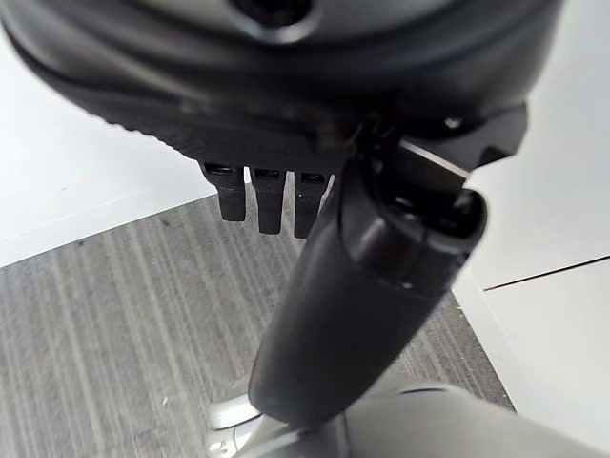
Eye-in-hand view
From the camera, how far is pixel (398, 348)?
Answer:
6.5 centimeters.
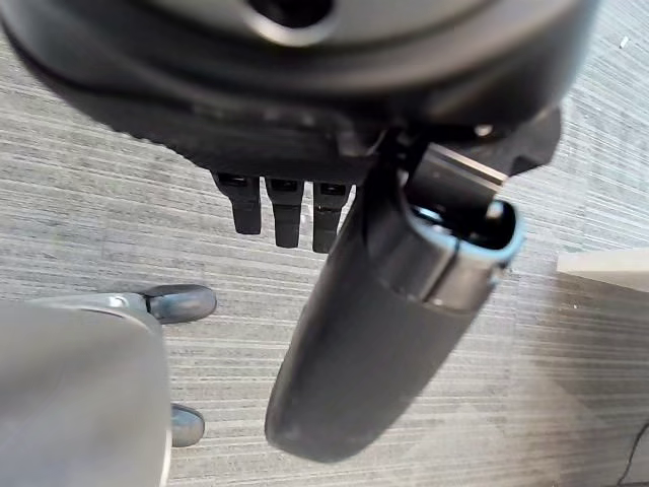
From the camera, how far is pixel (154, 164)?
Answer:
60.1 centimeters.
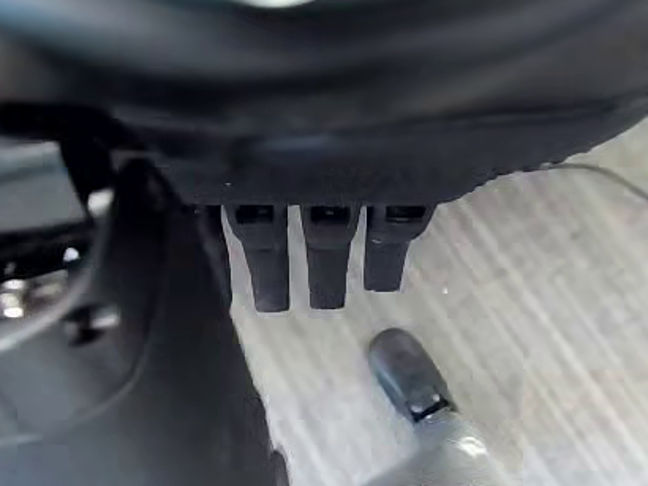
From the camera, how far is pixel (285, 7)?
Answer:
4.6 centimeters.
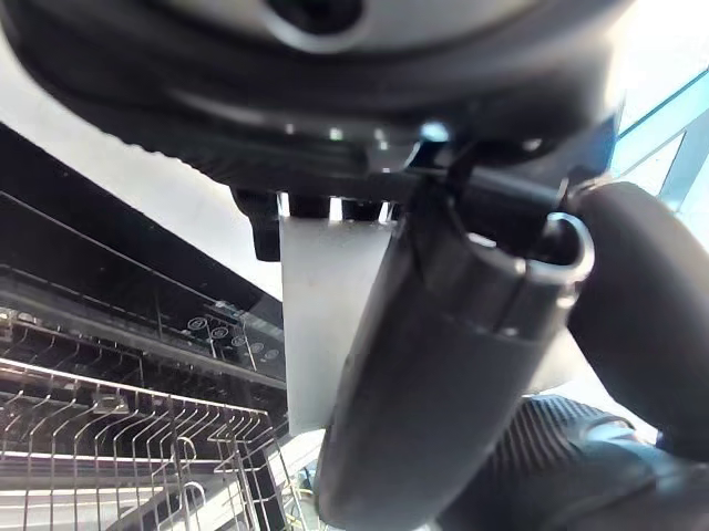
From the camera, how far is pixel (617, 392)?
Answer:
8.3 centimeters.
